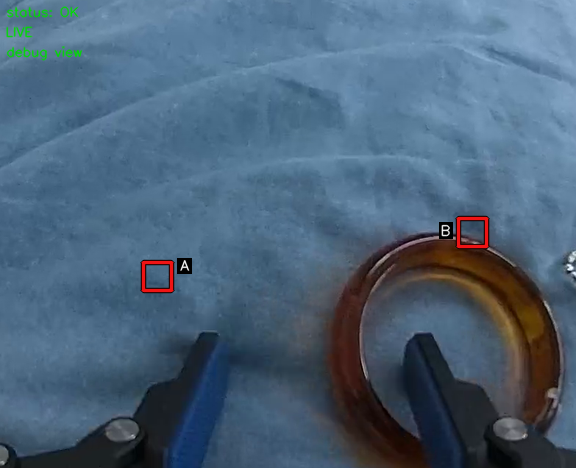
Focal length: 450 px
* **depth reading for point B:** 6in
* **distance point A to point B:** 4in
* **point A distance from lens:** 5in
